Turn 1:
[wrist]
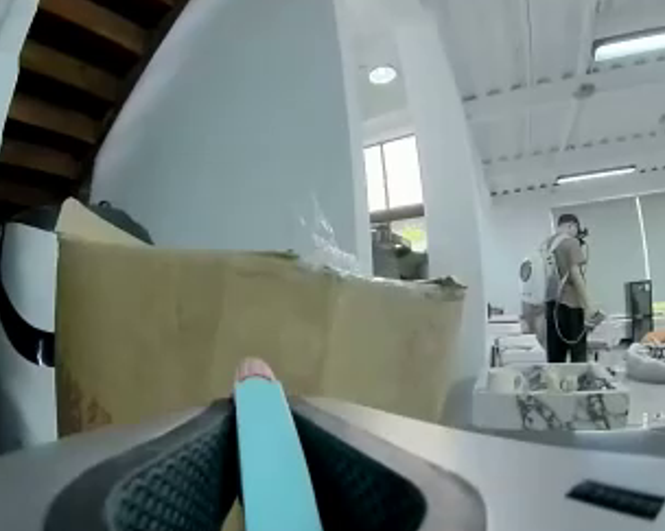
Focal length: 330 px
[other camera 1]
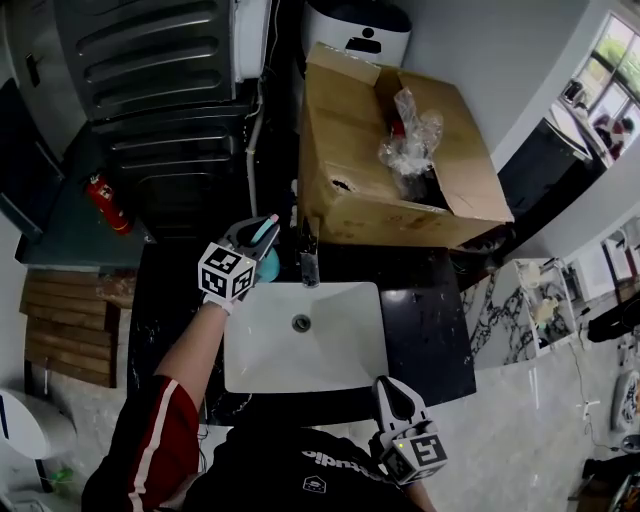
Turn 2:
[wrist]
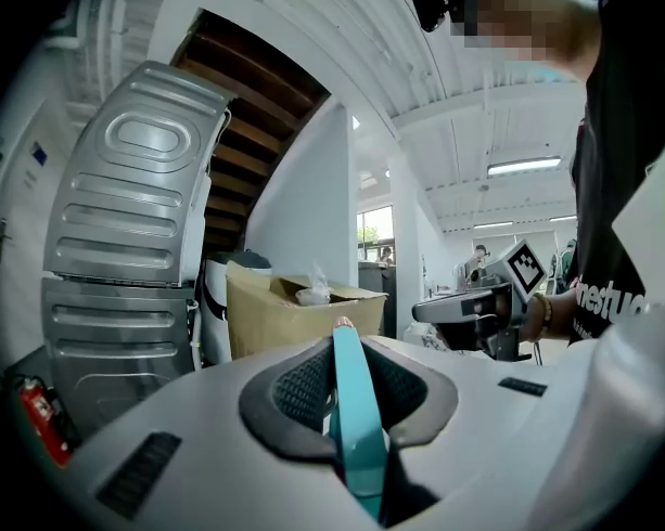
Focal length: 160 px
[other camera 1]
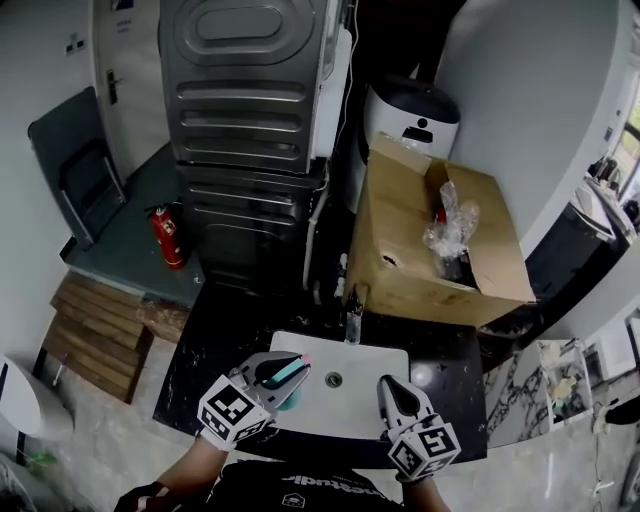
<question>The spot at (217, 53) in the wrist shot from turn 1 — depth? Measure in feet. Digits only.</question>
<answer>3.7</answer>
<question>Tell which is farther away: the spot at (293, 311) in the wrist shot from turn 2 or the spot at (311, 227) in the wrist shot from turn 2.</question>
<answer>spot at (311, 227) in the wrist shot from turn 2</answer>
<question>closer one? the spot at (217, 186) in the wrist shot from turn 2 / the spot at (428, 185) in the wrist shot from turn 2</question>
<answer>spot at (217, 186) in the wrist shot from turn 2</answer>
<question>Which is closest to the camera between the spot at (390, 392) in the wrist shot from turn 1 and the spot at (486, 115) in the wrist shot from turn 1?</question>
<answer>spot at (390, 392) in the wrist shot from turn 1</answer>
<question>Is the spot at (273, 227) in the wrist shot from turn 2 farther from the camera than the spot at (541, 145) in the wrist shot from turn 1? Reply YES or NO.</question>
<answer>NO.</answer>
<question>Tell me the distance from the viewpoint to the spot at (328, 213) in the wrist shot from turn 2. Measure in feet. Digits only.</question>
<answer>3.6</answer>
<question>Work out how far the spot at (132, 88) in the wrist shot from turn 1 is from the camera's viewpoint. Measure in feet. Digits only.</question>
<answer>4.2</answer>
